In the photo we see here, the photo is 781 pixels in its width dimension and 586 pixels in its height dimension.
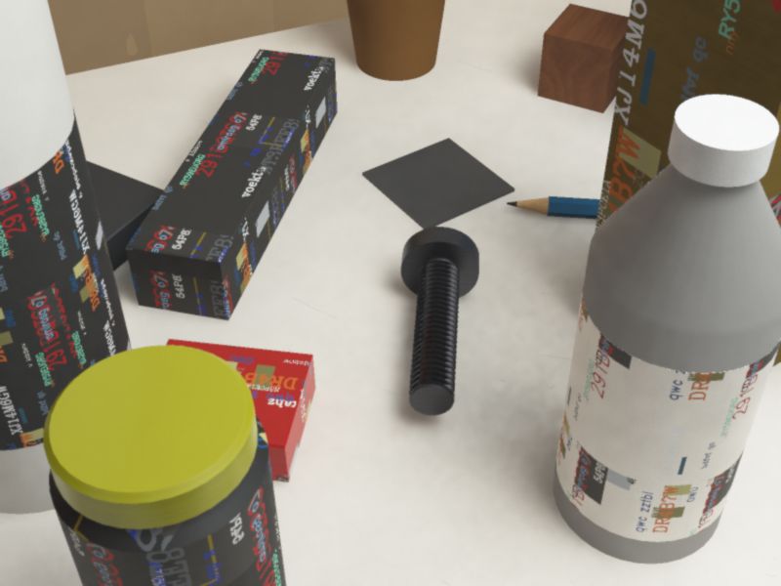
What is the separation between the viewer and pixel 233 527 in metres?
0.288

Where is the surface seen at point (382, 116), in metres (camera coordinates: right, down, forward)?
(-0.005, -0.108, 0.646)

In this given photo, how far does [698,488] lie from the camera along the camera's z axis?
380 mm

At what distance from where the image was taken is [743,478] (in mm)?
440

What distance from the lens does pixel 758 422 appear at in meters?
0.462

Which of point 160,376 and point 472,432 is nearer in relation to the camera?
point 160,376

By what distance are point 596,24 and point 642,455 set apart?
35.1 cm

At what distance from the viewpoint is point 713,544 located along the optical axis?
416 millimetres

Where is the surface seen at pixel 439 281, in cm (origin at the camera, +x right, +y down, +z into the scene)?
(2.3, -0.5, 49.1)

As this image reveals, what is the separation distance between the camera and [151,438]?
281 mm

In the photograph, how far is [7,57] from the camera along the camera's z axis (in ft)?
1.030

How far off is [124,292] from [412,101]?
23.0cm

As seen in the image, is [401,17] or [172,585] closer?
[172,585]

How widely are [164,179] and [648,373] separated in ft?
1.132

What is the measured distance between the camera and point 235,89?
23.51 inches

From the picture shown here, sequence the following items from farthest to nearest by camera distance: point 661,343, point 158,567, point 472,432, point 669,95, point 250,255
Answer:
point 250,255, point 472,432, point 669,95, point 661,343, point 158,567
